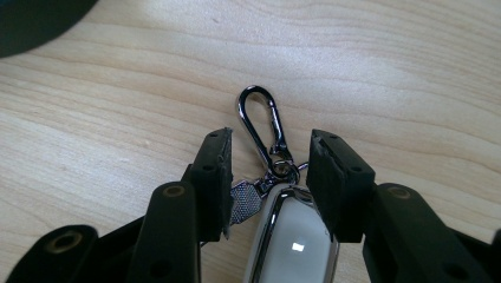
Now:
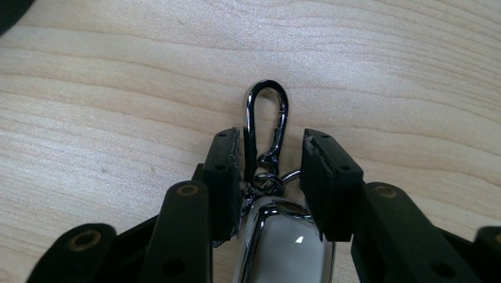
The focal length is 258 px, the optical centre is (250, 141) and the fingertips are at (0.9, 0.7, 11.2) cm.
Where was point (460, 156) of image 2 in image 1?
[461, 143]
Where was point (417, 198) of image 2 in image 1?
[420, 181]
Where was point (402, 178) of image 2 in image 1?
[407, 162]
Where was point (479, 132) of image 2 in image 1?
[478, 122]
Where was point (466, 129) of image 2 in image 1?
[466, 119]
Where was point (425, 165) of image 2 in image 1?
[428, 150]
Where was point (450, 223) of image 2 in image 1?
[452, 204]
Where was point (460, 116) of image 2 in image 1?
[460, 107]
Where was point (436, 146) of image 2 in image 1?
[438, 134]
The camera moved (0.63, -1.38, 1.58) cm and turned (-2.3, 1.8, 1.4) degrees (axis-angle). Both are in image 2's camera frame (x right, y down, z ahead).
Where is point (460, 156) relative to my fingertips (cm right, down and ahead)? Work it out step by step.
Same point in image 1: (461, 143)
Lens distortion: small
With the camera's turn undone = (461, 143) rotated by (2.3, -1.8, -1.4) degrees = (448, 128)
Disparity in y = 128 - 156 = -28 px
Pixels from centre = 128 - 141 = -13 px
Depth = (focal length · move down - pixels from centre · move ahead) / disparity = (258 · (-1.38) - (-13) · 1.58) / (-28) = (-356.04 - (-20.54)) / (-28) = -335.5 / (-28) = 12.0 cm
Right of the camera = (x - centre x) · depth / focal length = (460 - 250) · 12.0 / 258 = 9.8 cm
Down from the camera = (y - centre y) · depth / focal length = (156 - 141) · 12.0 / 258 = 0.7 cm
From the fingertips = (right, down, depth) - fingertips = (9.8, 0.7, 12.0) - (0.9, 0.7, 11.2) = (8.9, 0.0, 0.8) cm
Between the fingers? no
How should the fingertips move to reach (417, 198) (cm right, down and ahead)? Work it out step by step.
Same point in image 1: (420, 181)
Lens distortion: small
With the camera's turn undone = (420, 181) rotated by (2.3, -1.8, -1.4) degrees = (409, 166)
Disparity in y = 166 - 198 = -32 px
Pixels from centre = 166 - 141 = 25 px
Depth = (focal length · move down - pixels from centre · move ahead) / disparity = (258 · (-1.38) - 25 · 1.58) / (-32) = (-356.04 - 39.5) / (-32) = -395.54 / (-32) = 12.4 cm
Right of the camera = (x - centre x) · depth / focal length = (417 - 250) · 12.4 / 258 = 8.0 cm
Down from the camera = (y - centre y) · depth / focal length = (198 - 141) · 12.4 / 258 = 2.7 cm
From the fingertips = (right, down, depth) - fingertips = (8.0, 2.7, 12.4) - (0.9, 0.7, 11.2) = (7.1, 2.0, 1.2) cm
Between the fingers? no
